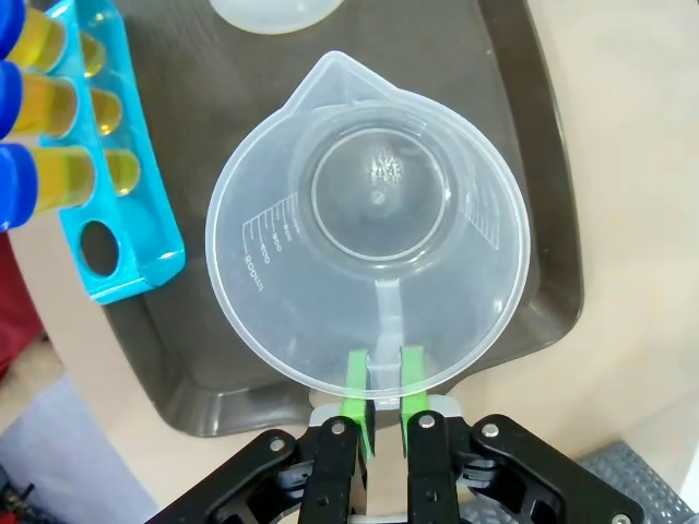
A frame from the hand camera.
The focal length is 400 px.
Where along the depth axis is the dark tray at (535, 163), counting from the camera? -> 21 centimeters
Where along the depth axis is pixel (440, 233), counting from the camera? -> 21 centimeters
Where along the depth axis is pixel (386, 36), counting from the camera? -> 20 centimeters
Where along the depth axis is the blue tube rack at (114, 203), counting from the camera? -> 16 centimeters
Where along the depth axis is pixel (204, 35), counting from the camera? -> 19 centimeters
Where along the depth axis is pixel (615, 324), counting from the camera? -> 26 centimeters
